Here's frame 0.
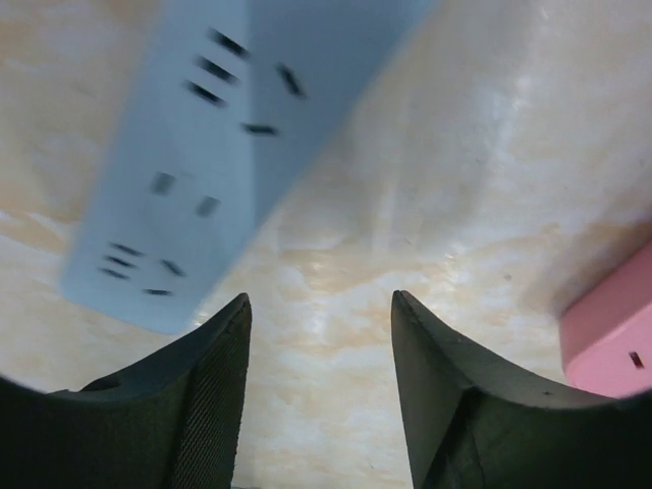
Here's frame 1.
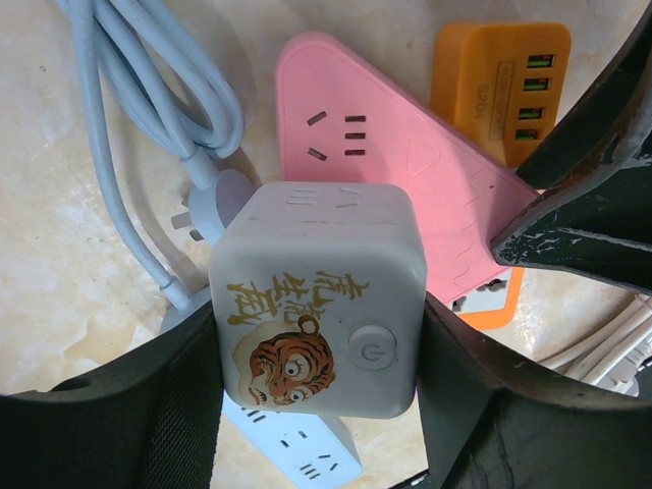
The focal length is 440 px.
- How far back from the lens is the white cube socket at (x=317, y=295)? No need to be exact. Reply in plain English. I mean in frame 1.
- About 11 cm.
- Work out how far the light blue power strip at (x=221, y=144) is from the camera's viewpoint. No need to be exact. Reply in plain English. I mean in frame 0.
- That's 10 cm.
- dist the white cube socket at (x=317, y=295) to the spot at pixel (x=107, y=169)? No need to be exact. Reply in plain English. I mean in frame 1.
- ~12 cm
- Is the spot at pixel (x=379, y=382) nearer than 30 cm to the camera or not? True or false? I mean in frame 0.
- True
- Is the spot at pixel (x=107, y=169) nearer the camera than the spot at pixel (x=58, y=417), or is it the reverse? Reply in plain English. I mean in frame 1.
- The spot at pixel (x=58, y=417) is nearer.
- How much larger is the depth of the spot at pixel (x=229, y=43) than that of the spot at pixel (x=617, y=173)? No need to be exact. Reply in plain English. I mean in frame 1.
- Something like 7 cm.
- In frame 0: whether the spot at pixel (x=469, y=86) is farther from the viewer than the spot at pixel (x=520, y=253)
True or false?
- False
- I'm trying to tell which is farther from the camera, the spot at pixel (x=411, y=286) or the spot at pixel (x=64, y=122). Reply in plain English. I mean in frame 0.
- My answer is the spot at pixel (x=411, y=286).
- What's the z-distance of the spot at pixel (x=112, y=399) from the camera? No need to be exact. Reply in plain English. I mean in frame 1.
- Looks like 6 cm.
